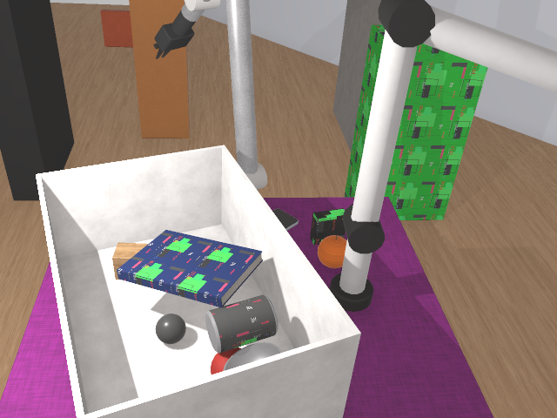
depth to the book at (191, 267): 1.011 meters
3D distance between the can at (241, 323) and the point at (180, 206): 0.446 meters
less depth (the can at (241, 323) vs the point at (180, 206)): the can at (241, 323)
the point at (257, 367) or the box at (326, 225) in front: the point at (257, 367)
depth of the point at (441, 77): 2.169 meters
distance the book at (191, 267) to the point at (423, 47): 1.483 meters
